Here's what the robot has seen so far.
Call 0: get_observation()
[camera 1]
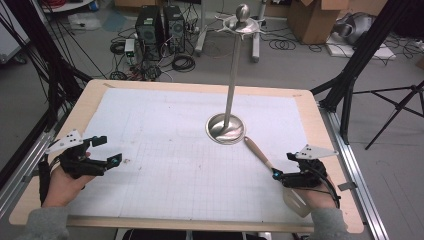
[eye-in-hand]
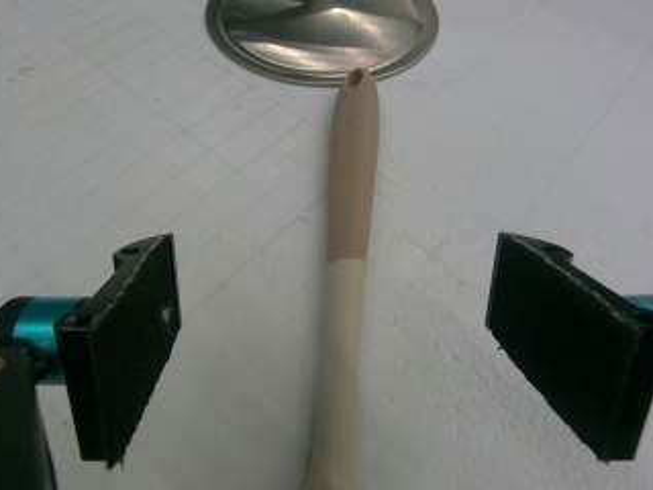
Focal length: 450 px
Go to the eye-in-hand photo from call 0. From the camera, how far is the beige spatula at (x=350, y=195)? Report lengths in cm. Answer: 20.0
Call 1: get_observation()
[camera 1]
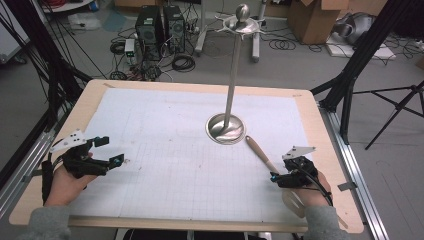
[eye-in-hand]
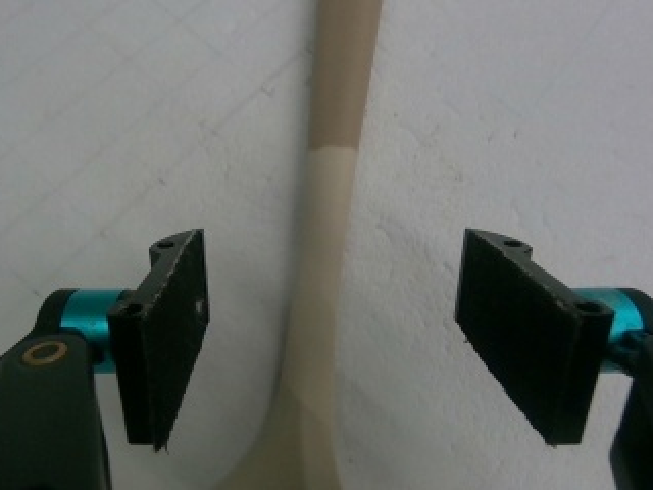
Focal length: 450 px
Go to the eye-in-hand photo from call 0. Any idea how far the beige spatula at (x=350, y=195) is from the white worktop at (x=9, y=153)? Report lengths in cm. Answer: 16.7
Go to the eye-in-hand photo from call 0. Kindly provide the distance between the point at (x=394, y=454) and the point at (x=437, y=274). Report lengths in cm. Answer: 7.3
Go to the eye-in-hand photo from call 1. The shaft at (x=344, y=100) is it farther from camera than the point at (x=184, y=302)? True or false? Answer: true
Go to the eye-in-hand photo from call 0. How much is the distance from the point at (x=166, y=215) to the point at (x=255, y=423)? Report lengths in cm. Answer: 9.8
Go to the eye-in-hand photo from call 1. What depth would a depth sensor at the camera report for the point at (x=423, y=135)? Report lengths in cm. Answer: 15.6
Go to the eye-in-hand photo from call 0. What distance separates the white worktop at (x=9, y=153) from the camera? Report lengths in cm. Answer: 20.4
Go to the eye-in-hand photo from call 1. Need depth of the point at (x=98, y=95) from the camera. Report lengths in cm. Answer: 13.8
